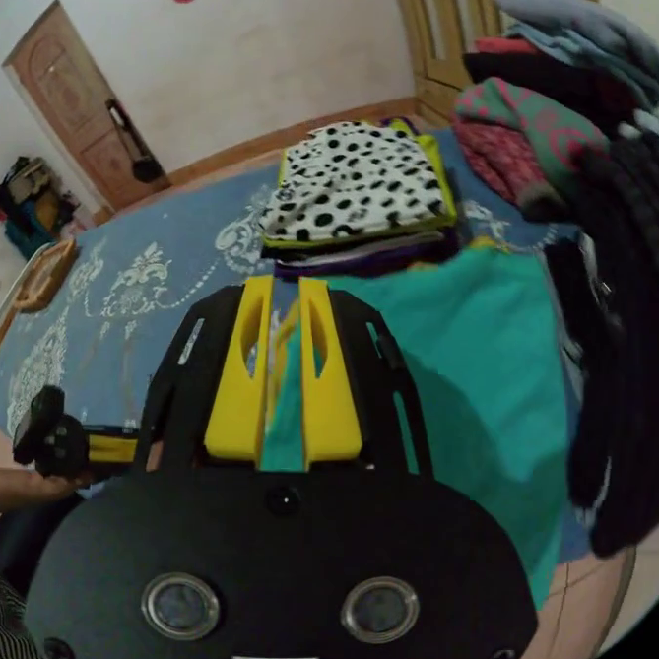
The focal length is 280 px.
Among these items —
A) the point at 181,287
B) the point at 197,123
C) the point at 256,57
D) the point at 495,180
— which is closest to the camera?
the point at 495,180

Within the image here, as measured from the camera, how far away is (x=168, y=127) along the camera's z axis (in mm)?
2164

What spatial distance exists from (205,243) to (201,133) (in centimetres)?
249.5

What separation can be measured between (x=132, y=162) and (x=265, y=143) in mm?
1789

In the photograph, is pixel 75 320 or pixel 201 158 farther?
pixel 201 158

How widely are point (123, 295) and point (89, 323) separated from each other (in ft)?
0.658

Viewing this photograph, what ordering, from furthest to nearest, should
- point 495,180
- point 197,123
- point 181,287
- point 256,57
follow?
point 197,123, point 256,57, point 181,287, point 495,180

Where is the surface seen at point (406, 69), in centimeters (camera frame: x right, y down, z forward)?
(87.5, -244.1, 189.3)

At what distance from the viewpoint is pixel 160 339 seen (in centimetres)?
70.0

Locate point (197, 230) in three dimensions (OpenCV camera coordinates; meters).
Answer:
(-0.496, -0.371, 0.919)

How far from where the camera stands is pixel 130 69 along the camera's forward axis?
4.861 ft

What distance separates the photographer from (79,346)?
767 millimetres

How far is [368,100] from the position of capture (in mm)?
2191

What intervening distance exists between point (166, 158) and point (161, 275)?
2791mm

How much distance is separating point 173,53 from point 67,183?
2.629 m

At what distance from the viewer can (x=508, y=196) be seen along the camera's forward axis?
0.591 metres

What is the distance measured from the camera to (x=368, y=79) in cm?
199.3

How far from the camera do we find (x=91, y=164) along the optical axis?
234.5cm

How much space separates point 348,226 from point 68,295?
55.22 inches

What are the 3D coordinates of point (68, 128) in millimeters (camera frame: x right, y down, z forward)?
(-3244, -2467, 1823)

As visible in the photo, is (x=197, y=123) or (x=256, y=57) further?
(x=197, y=123)

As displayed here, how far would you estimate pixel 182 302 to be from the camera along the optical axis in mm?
750

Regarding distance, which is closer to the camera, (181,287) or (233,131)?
(181,287)
